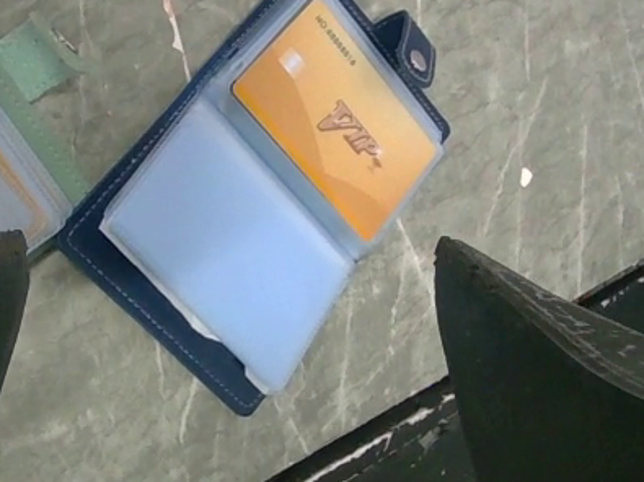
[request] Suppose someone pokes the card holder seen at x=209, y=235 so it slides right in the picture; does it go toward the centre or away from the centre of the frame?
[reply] Toward the centre
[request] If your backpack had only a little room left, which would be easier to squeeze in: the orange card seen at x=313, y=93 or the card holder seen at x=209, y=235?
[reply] The orange card
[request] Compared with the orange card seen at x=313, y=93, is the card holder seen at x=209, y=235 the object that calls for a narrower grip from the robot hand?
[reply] No
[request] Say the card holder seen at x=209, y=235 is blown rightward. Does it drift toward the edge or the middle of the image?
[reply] The middle
